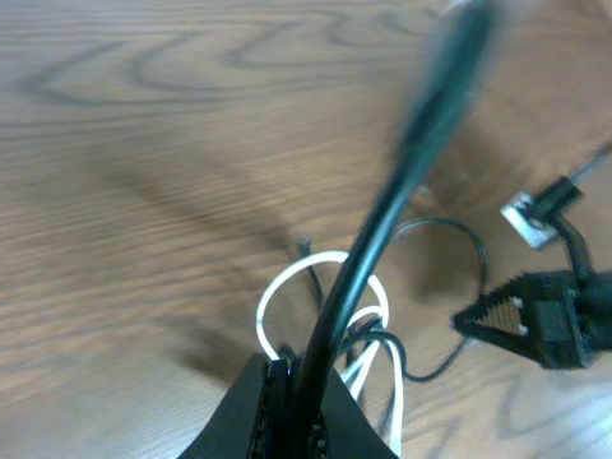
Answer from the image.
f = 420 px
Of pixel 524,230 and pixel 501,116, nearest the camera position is pixel 524,230.
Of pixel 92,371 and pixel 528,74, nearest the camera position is pixel 92,371.
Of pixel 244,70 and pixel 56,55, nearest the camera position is pixel 56,55.
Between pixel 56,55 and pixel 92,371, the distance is 29.2 cm.
